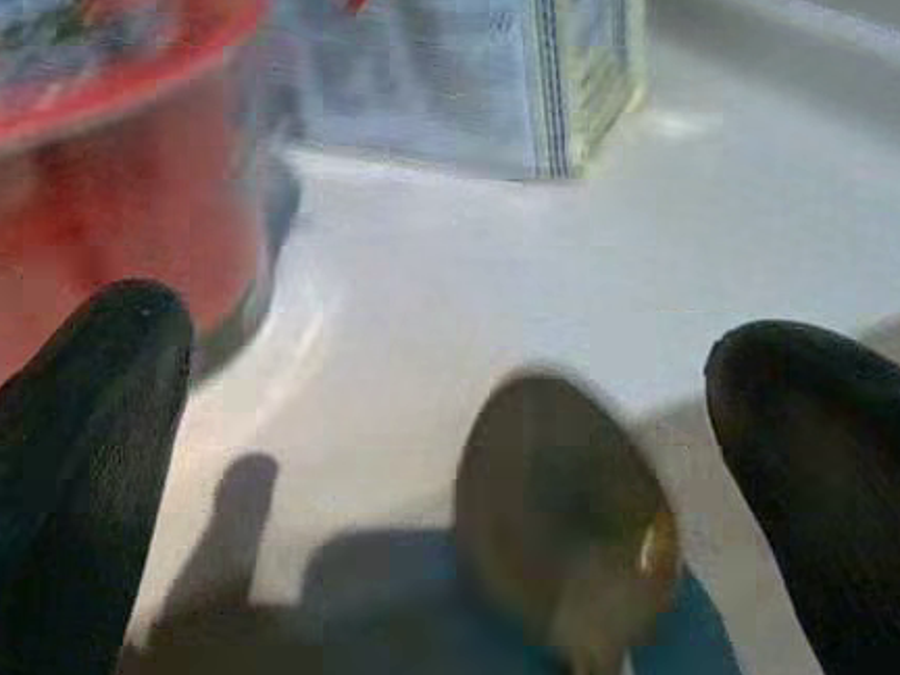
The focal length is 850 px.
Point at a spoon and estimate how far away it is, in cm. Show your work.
Position in the image: (567, 540)
Endpoints: (520, 620), (675, 526)
Size in pixels = sqrt((675 - 520)^2 + (620 - 526)^2) = 181 px
Real size ≈ 3.4 cm
Depth = focal length * real size / size in pixels = 850 * 3.4 / 181 = 16.0 cm
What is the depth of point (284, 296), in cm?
25.0
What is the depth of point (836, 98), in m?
0.284
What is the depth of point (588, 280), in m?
0.239
